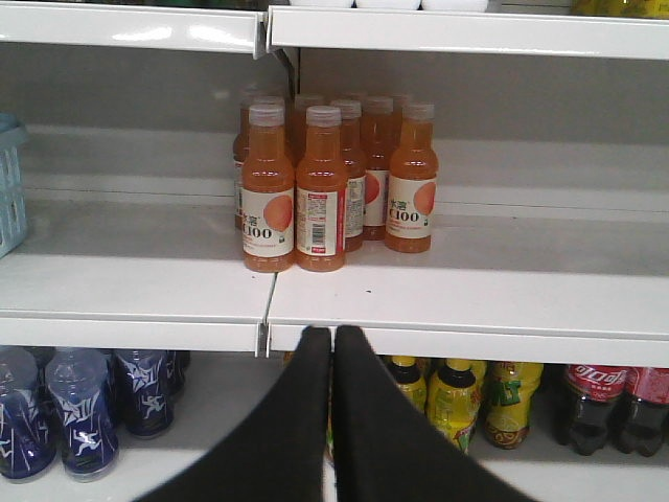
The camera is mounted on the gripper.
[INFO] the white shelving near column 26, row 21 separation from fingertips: 17.2 in
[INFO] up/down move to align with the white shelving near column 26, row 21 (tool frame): up 3.2 in
